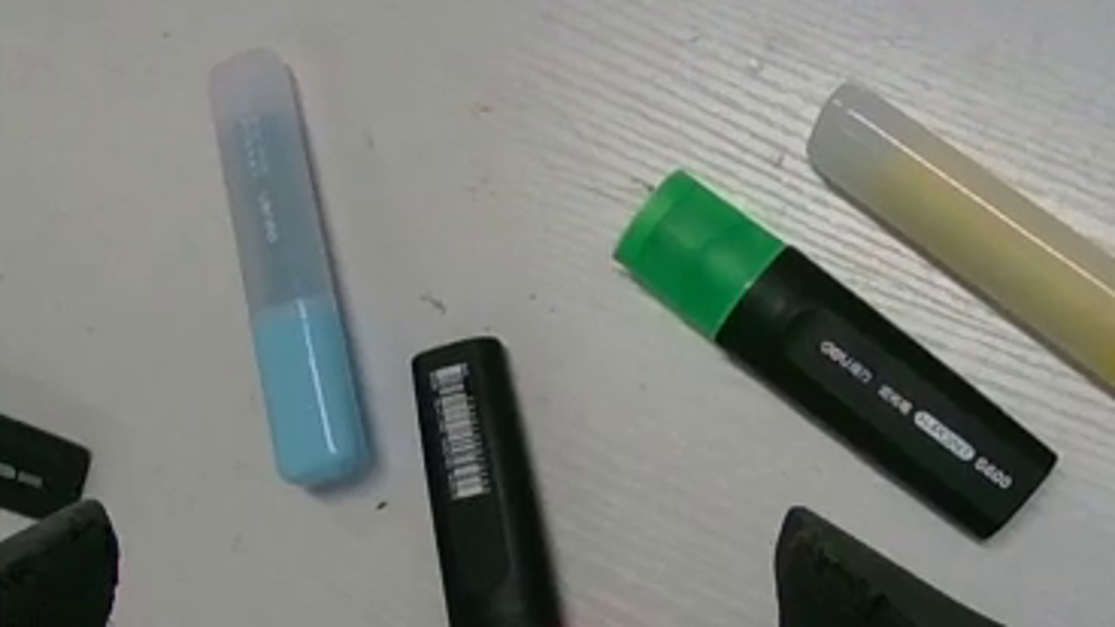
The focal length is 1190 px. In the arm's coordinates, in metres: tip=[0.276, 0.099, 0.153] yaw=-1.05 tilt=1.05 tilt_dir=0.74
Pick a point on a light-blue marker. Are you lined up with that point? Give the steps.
Light-blue marker: pixel (304, 368)
Going straight down, the gripper lands at: (673, 544)
Offset right in the image: about -0.091 m
Offset up in the image: about 0.044 m
Image right, in the arm's axes = (cos(yaw), sin(yaw)) = (cos(-1.05), sin(-1.05)) = (0.498, -0.867)
Image up, in the arm's axes = (-sin(yaw), cos(yaw)) = (0.867, 0.498)
Move = offset right * image right + offset up * image up = -0.091 * (0.498, -0.867) + 0.044 * (0.867, 0.498) = (-0.007, 0.101) m
New position = tip + move = (0.276, 0.099) + (-0.007, 0.101) = (0.269, 0.200) m
Distance to move = sqrt((-0.007)^2 + 0.101^2) = 0.101 m
Lined up (within 0.02 m)? 0.101 >= 0.02, so no
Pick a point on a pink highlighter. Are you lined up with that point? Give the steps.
Pink highlighter: pixel (495, 558)
Going straight down, the gripper lands at: (673, 544)
Offset right in the image: about -0.040 m
Offset up in the image: about -0.004 m
Image right, in the arm's axes = (cos(yaw), sin(yaw)) = (cos(-1.05), sin(-1.05)) = (0.498, -0.867)
Image up, in the arm's axes = (-sin(yaw), cos(yaw)) = (0.867, 0.498)
Move = offset right * image right + offset up * image up = -0.040 * (0.498, -0.867) + (-0.004) * (0.867, 0.498) = (-0.023, 0.033) m
New position = tip + move = (0.276, 0.099) + (-0.023, 0.033) = (0.253, 0.132) m
Distance to move = sqrt((-0.023)^2 + 0.033^2) = 0.040 m
Lined up (within 0.02 m)? 0.040 >= 0.02, so no
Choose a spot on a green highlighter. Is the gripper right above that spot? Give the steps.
Green highlighter: pixel (749, 292)
Going straight down, the gripper lands at: (673, 544)
Offset right in the image: about 0.021 m
Offset up in the image: about 0.056 m
Image right, in the arm's axes = (cos(yaw), sin(yaw)) = (cos(-1.05), sin(-1.05)) = (0.498, -0.867)
Image up, in the arm's axes = (-sin(yaw), cos(yaw)) = (0.867, 0.498)
Move = offset right * image right + offset up * image up = 0.021 * (0.498, -0.867) + 0.056 * (0.867, 0.498) = (0.059, 0.010) m
New position = tip + move = (0.276, 0.099) + (0.059, 0.010) = (0.335, 0.109) m
Distance to move = sqrt(0.059^2 + 0.010^2) = 0.060 m
Lined up (within 0.02 m)? 0.060 >= 0.02, so no
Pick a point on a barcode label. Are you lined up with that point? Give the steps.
Barcode label: pixel (462, 431)
Going straight down, the gripper lands at: (673, 544)
Offset right in the image: about -0.049 m
Offset up in the image: about 0.027 m
Image right, in the arm's axes = (cos(yaw), sin(yaw)) = (cos(-1.05), sin(-1.05)) = (0.498, -0.867)
Image up, in the arm's axes = (-sin(yaw), cos(yaw)) = (0.867, 0.498)
Move = offset right * image right + offset up * image up = -0.049 * (0.498, -0.867) + 0.027 * (0.867, 0.498) = (-0.001, 0.056) m
New position = tip + move = (0.276, 0.099) + (-0.001, 0.056) = (0.275, 0.155) m
Distance to move = sqrt((-0.001)^2 + 0.056^2) = 0.056 m
Lined up (within 0.02 m)? 0.056 >= 0.02, so no
